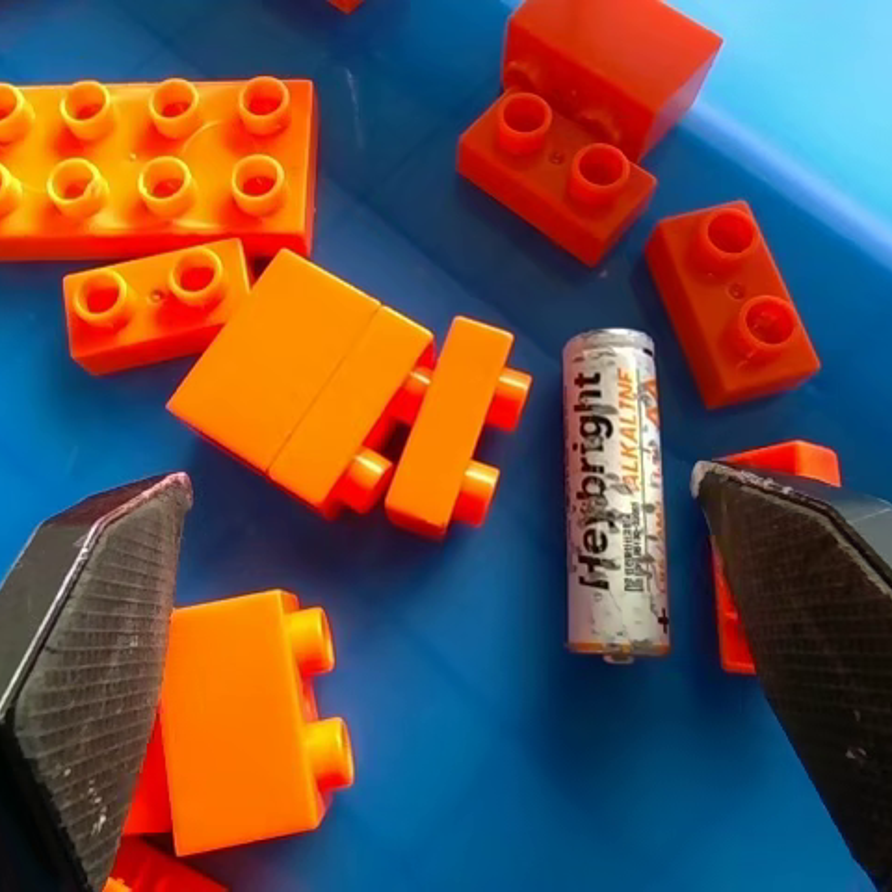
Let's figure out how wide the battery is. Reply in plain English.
The physical width of the battery comes out to 1.3 cm.

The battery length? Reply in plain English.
In real life, the battery is about 4.9 cm long.

